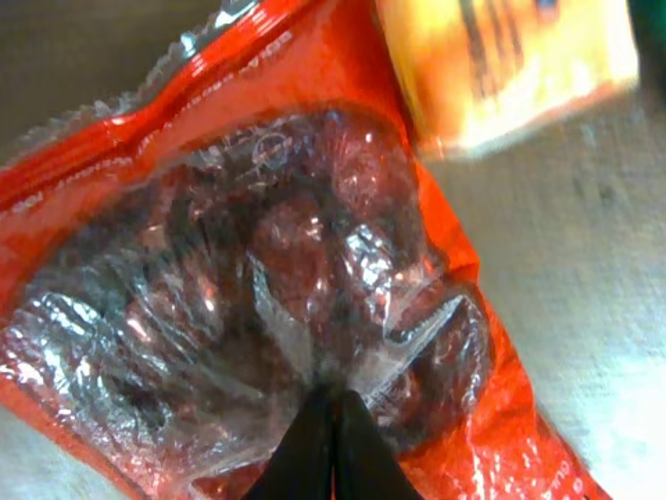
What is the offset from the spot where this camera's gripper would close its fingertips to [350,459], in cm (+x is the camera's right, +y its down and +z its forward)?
(0.3, -0.4, -3.0)

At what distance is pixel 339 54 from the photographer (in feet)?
0.325

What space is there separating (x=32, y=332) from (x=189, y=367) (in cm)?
4.1

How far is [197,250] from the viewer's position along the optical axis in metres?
0.106

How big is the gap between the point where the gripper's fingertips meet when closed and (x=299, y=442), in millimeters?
26

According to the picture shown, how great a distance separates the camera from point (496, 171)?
10.6cm

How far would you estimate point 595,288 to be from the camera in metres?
0.108

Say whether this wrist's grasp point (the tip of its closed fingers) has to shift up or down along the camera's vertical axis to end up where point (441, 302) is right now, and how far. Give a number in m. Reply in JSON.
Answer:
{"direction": "up", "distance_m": 0.023}

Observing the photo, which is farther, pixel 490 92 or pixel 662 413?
pixel 662 413

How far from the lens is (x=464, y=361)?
0.341 feet

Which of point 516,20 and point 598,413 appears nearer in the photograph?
point 516,20

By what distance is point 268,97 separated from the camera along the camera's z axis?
103 mm

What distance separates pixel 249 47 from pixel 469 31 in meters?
0.048

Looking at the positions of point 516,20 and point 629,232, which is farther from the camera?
point 629,232

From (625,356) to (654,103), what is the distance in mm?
60

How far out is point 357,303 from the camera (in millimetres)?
101

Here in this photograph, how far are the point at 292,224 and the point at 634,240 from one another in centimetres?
8.1

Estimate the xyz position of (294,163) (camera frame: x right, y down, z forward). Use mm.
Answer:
(-9, -20, 103)

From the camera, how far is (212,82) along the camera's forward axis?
4.05 inches

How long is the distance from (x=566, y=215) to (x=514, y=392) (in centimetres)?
4.4

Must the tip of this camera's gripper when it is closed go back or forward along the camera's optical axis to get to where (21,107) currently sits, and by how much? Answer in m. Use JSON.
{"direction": "forward", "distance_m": 0.021}

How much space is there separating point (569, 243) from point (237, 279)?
0.079m

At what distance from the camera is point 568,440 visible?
0.115m

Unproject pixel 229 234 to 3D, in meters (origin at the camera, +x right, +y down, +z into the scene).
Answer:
(-0.024, -0.004, 0.105)

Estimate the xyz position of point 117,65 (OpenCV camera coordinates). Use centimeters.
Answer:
(-5.4, -4.6, 11.1)
